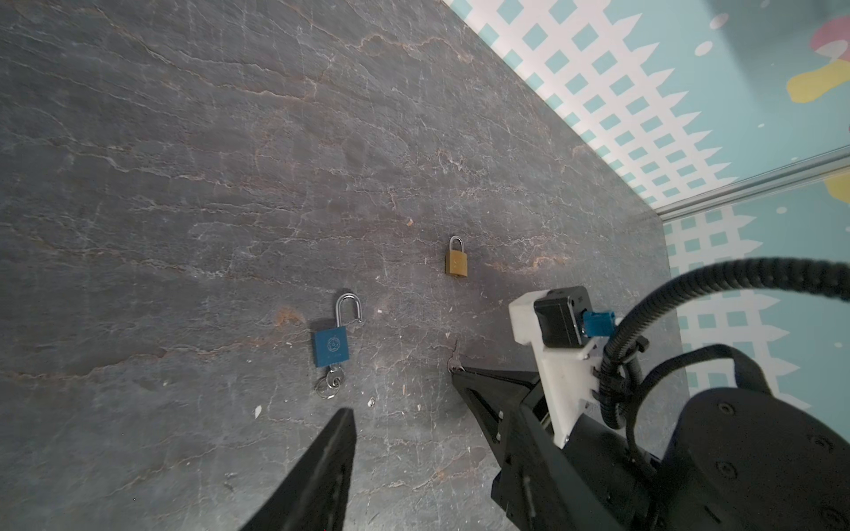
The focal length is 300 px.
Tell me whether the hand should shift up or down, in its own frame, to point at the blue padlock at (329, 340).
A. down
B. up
A
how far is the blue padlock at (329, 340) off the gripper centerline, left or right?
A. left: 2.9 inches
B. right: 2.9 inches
A
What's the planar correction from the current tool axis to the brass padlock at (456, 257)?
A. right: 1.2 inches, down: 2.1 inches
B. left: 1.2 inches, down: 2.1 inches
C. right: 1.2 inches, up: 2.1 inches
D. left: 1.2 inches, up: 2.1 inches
A
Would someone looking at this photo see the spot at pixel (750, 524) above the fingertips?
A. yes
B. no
B
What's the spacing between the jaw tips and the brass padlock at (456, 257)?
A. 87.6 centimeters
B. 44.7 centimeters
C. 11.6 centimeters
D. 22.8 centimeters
D
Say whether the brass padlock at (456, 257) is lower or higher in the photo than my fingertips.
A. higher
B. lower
A
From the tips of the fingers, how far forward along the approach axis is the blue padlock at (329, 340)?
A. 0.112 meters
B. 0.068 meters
A
